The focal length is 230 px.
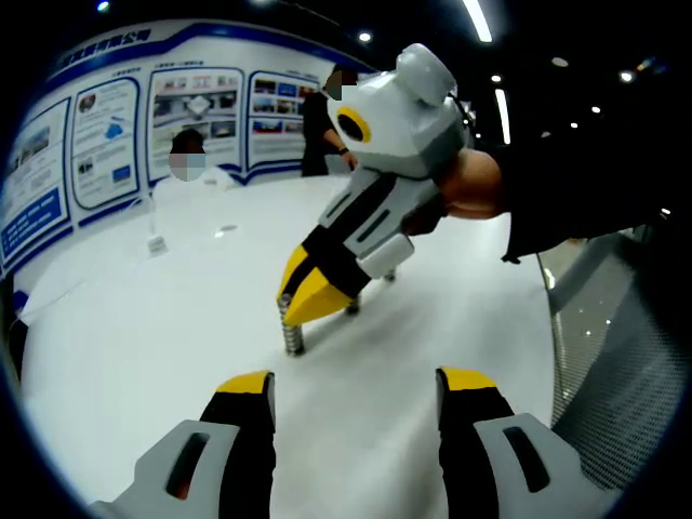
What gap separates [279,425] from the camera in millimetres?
122

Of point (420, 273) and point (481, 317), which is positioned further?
point (420, 273)

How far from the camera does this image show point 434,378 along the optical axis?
0.532 ft

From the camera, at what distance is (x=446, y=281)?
0.980 ft

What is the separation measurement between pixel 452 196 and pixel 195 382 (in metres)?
0.24

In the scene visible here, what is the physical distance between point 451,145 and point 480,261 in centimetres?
30.9

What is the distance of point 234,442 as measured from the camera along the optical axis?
4.3 cm

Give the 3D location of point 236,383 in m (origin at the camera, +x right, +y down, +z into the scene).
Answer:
(-0.046, 0.048, 0.076)

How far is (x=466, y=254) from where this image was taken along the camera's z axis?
386 millimetres

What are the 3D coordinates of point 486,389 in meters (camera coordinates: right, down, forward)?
(0.058, 0.053, 0.075)

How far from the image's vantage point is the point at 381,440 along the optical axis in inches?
4.61

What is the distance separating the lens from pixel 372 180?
0.523 ft

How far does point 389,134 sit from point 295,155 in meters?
2.67

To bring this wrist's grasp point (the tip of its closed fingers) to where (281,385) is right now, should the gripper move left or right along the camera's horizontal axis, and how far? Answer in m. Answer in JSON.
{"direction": "left", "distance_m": 0.056}

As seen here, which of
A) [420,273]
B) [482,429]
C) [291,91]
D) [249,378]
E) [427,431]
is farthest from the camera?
[291,91]

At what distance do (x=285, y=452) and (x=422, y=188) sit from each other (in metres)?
0.18

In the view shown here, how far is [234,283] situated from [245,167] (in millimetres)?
2211

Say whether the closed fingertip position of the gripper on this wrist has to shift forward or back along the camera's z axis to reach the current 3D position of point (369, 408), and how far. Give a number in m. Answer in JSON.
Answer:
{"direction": "forward", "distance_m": 0.025}

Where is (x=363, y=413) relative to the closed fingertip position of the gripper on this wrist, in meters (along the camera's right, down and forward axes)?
(0.006, 0.045, 0.021)

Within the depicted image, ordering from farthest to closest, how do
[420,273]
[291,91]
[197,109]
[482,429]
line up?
[291,91]
[197,109]
[420,273]
[482,429]

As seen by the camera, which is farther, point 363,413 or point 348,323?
point 348,323

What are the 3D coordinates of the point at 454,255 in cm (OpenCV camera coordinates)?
(18.4, -1.7, 37.6)

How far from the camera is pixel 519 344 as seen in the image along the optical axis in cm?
18.7

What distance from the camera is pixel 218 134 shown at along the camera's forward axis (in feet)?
5.33

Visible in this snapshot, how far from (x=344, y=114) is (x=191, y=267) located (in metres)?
0.32

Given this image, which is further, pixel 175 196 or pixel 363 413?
pixel 175 196

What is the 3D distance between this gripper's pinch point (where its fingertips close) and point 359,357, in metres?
0.07
